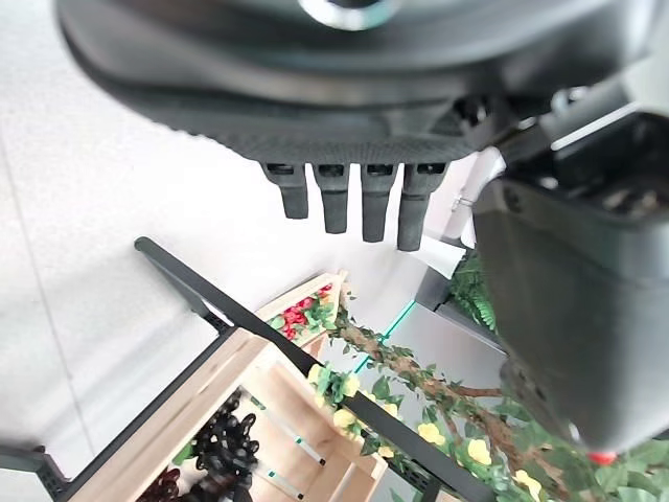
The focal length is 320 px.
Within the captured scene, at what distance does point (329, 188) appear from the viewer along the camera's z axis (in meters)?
0.137

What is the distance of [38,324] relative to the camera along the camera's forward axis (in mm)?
518

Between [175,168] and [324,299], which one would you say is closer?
[175,168]

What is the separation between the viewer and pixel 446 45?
4.3 centimetres

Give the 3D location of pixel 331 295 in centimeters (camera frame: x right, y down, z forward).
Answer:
(-8.1, 14.2, 138.3)

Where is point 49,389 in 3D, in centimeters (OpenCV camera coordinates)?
(-56.5, 23.7, 58.9)

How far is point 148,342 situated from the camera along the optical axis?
2.445ft

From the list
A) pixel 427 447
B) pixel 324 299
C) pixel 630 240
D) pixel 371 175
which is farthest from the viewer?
pixel 324 299

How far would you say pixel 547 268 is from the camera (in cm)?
6.1

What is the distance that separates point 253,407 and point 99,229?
393mm

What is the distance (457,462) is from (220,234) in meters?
0.662

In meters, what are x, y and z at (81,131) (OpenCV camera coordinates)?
(-0.380, -0.186, 0.445)

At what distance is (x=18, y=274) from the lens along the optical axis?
463 mm

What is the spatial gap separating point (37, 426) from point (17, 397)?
102 millimetres

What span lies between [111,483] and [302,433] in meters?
0.298

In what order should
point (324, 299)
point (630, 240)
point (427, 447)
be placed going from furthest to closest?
point (324, 299)
point (427, 447)
point (630, 240)

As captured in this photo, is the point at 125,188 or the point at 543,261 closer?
the point at 543,261

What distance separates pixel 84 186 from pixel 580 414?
2.071 feet

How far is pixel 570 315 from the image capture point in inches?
2.40

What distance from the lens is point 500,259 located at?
0.237 ft

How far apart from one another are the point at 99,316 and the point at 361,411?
52.8 cm

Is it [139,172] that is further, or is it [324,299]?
[324,299]

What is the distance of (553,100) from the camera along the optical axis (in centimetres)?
5.0
